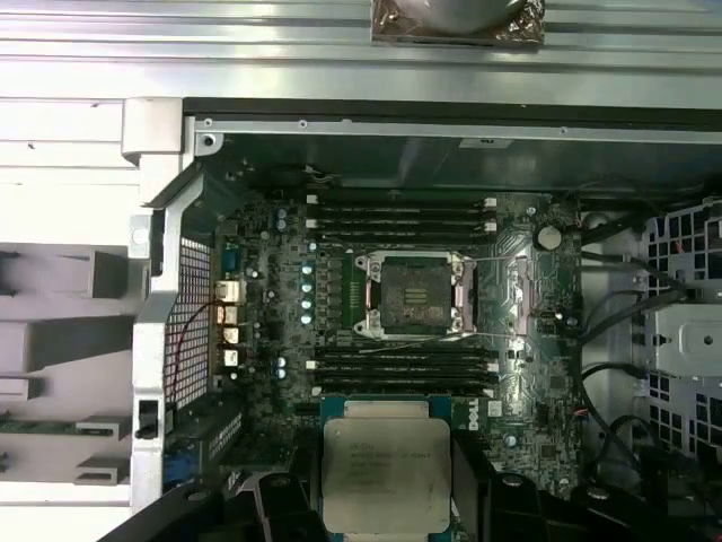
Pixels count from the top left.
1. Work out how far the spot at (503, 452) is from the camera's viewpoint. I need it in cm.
37.6 centimeters
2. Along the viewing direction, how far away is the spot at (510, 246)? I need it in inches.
15.1 inches
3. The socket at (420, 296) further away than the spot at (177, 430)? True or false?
True
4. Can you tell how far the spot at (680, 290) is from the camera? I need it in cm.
31.6 centimeters
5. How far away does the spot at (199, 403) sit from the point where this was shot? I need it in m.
0.322 meters
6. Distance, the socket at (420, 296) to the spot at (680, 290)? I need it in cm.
18.9 centimeters
